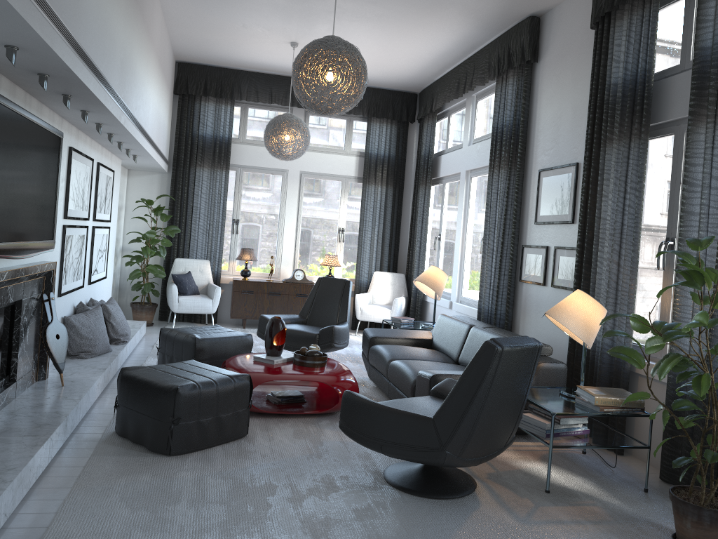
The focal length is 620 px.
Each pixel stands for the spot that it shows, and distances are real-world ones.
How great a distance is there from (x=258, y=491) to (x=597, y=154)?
312 cm

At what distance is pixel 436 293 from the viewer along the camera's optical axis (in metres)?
6.13

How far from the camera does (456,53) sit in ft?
22.0

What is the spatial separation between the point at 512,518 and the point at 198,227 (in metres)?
6.01

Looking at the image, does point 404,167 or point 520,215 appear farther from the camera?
point 404,167

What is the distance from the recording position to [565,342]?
4721mm

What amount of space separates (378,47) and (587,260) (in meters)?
3.54

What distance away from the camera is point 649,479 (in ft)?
11.4

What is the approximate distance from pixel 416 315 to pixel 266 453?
15.3 feet

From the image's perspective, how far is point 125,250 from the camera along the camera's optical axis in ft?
25.9

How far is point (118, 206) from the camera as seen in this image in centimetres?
744

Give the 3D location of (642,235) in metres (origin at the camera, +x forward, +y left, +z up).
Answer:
(4.04, -1.85, 0.06)

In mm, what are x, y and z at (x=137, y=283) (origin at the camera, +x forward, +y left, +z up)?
(7384, 2638, -467)

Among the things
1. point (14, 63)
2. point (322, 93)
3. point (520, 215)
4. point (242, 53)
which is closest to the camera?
point (14, 63)

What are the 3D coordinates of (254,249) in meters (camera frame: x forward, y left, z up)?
(8.26, 1.38, -0.07)

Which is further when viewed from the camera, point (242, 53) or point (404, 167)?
point (404, 167)

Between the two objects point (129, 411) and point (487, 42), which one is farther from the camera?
point (487, 42)

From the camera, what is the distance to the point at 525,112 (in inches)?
217

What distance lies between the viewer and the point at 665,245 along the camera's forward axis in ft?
12.2

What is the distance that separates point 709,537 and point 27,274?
357 cm

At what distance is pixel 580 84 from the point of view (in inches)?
189

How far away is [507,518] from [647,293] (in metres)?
1.88

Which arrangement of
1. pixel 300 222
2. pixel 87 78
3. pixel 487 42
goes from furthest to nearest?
pixel 300 222 → pixel 487 42 → pixel 87 78
